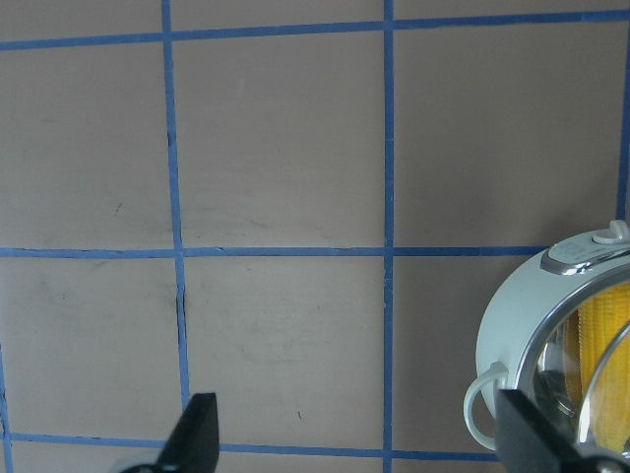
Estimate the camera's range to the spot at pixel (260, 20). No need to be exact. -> approx. 487 mm
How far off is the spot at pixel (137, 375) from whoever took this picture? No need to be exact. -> approx. 551 mm
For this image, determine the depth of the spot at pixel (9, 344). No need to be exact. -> approx. 563 mm
